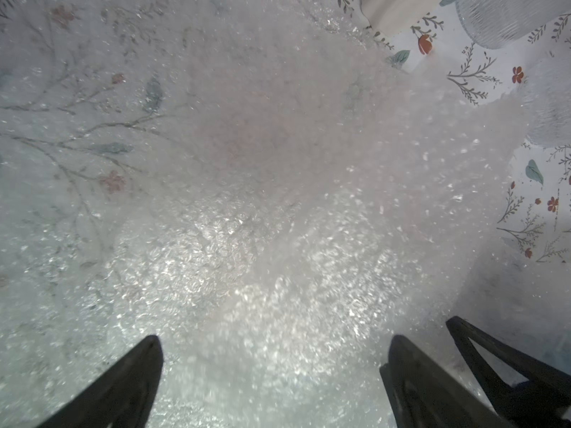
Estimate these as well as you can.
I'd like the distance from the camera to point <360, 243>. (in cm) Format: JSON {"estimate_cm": 21.5}
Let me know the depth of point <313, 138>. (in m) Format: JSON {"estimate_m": 0.198}
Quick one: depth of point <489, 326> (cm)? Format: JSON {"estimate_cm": 25.7}
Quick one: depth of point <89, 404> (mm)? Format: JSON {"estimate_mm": 61}
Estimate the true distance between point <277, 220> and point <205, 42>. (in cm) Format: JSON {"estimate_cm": 13.5}
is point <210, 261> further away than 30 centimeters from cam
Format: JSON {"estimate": false}
